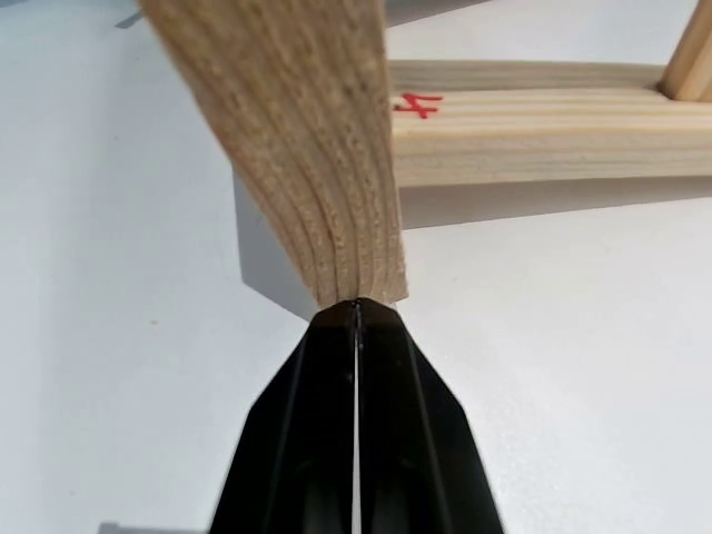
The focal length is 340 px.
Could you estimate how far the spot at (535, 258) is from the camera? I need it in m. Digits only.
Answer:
0.124
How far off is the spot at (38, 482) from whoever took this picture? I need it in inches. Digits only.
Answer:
3.7
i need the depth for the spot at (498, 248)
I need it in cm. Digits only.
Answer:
12.7
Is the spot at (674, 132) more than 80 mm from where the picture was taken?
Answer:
yes
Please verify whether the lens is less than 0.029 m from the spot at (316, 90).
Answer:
no
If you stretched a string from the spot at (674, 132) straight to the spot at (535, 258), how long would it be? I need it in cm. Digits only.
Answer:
5.8
